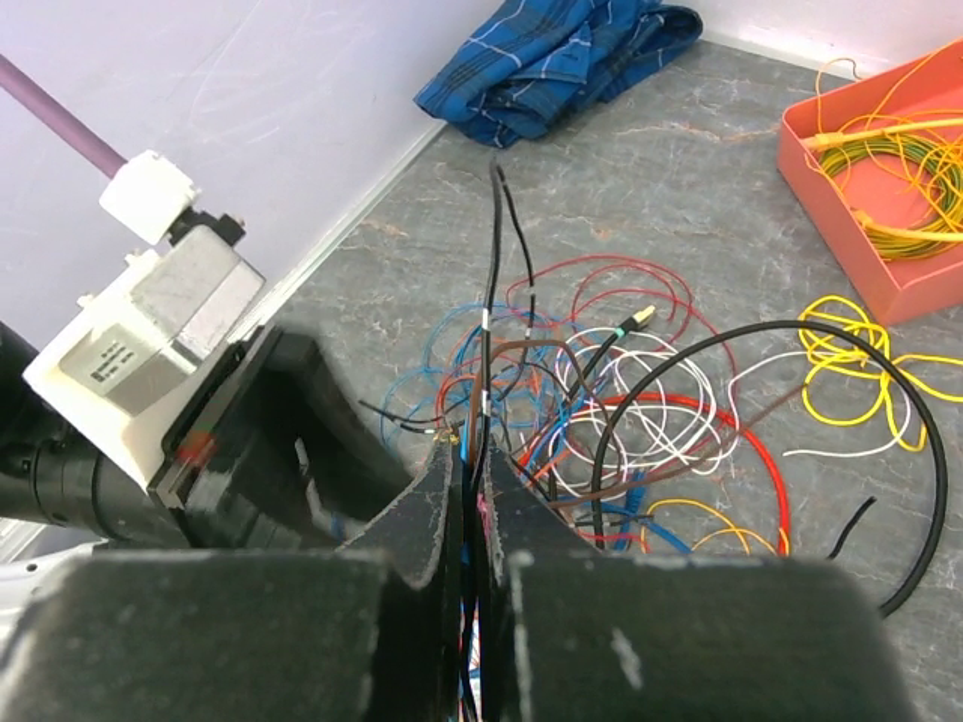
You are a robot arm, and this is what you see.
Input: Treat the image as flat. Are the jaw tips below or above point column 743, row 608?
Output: above
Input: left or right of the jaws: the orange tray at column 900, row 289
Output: right
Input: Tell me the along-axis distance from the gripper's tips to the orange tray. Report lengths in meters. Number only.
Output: 0.221
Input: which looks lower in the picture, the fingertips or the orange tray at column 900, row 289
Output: the fingertips
